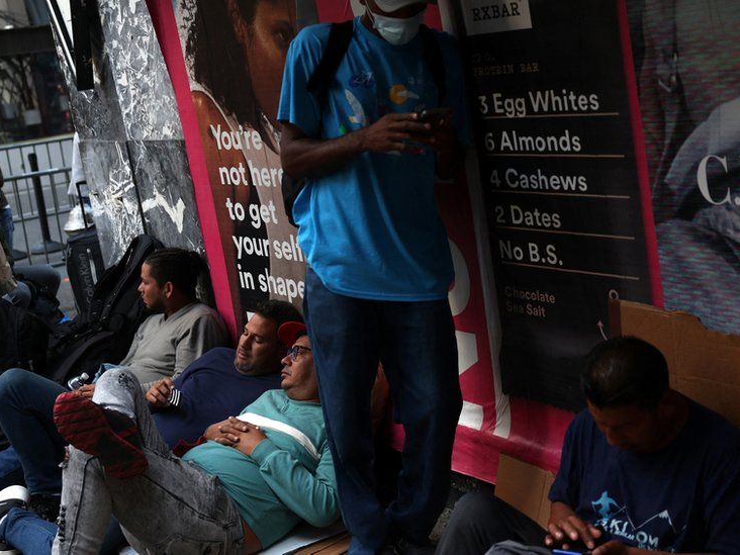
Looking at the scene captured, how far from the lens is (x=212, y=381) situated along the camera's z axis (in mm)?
4757

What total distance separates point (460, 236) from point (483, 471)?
3.05 ft

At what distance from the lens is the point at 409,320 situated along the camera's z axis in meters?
3.41

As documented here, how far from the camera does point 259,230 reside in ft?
16.9

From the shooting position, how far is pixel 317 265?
3.43 meters

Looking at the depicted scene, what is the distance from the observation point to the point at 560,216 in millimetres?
3406

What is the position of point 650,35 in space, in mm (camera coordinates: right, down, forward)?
(806, -695, 2948)

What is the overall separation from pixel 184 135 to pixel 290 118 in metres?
2.48

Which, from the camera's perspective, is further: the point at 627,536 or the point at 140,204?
the point at 140,204

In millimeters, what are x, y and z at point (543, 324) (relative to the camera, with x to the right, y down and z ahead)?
(607, 163, 3606)

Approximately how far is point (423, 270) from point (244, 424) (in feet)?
3.93

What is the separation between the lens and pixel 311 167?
10.9 feet

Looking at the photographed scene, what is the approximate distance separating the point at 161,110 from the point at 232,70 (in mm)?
959

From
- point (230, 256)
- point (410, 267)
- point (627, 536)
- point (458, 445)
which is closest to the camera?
point (627, 536)

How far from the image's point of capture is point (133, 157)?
6.34 meters

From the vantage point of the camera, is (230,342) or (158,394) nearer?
(158,394)

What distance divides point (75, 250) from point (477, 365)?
14.4 ft

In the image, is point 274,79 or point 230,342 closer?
point 274,79

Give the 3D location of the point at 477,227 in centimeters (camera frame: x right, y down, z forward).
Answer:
(39, -18, 372)

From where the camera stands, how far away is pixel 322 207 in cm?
342

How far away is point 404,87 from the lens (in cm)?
334

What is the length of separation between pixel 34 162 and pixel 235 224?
769cm

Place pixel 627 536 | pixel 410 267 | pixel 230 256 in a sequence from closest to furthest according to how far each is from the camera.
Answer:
pixel 627 536
pixel 410 267
pixel 230 256
